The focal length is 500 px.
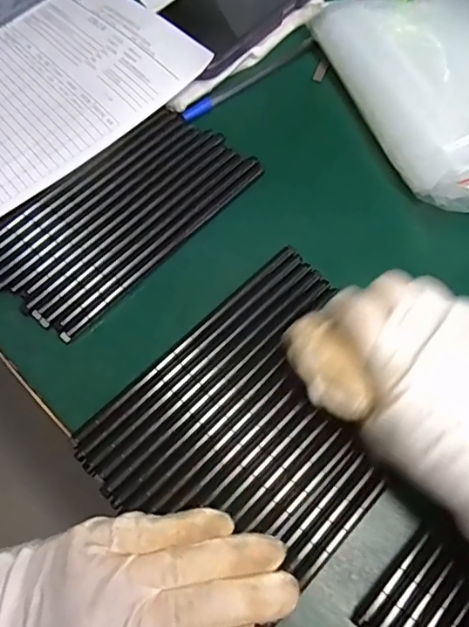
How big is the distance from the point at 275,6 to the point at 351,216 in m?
0.189

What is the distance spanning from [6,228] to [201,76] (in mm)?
176

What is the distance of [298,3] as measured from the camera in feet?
1.336

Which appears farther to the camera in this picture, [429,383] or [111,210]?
[111,210]

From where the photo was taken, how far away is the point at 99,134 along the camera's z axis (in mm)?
357

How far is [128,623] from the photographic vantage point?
0.712ft

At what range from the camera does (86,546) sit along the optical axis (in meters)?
0.235

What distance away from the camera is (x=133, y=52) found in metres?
0.385

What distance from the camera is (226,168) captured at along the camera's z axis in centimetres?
34.8

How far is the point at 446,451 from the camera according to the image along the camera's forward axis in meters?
0.212

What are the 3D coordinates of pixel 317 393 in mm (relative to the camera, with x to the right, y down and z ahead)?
(40, 39, 243)

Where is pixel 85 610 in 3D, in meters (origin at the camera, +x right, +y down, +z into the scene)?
(-0.064, 0.128, 0.217)

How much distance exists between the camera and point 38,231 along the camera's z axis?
32.7 centimetres

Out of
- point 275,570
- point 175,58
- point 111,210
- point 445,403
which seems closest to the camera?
point 445,403

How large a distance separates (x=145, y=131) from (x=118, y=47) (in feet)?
0.285

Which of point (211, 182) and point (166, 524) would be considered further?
point (211, 182)

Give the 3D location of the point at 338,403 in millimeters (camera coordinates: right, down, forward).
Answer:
(49, 42, 236)

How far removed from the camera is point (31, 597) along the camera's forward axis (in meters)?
0.237

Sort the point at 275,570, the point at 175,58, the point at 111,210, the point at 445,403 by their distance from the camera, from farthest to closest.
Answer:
1. the point at 175,58
2. the point at 111,210
3. the point at 275,570
4. the point at 445,403

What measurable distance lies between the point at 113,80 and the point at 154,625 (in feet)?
1.158

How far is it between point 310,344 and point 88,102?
254mm

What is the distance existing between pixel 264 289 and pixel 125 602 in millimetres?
179

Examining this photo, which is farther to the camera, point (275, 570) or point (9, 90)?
point (9, 90)
